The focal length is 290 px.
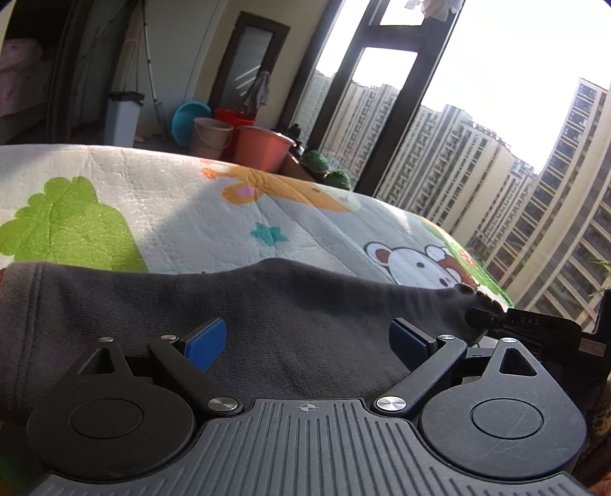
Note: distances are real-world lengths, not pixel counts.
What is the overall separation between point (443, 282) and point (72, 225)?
18.70 inches

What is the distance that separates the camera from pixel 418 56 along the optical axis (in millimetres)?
976

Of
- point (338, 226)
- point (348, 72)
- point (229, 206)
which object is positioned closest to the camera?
point (229, 206)

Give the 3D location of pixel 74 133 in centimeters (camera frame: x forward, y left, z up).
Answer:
(125.0, 148.9, 75.8)

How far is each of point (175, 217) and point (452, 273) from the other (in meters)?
0.418

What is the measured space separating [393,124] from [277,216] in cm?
102.6

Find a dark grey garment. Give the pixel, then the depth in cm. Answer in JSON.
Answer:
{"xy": [229, 301], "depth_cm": 18.5}

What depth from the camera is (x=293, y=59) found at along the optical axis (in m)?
1.990

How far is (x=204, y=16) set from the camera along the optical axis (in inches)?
58.54

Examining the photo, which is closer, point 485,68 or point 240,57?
point 485,68

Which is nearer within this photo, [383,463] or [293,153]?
[383,463]

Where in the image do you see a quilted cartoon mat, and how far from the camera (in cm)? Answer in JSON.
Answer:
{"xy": [172, 198], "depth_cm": 30.2}

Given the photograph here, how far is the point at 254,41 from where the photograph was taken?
1.798 m

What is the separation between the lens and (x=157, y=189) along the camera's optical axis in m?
0.304

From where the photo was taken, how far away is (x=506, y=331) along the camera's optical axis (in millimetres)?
218

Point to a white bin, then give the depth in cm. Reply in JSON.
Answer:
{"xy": [122, 118], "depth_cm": 135.8}

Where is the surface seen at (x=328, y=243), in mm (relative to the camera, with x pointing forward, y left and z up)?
(353, -26, 11)

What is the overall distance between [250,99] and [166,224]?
2.205 m

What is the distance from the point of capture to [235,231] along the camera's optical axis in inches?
11.81

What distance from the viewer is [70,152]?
0.873ft
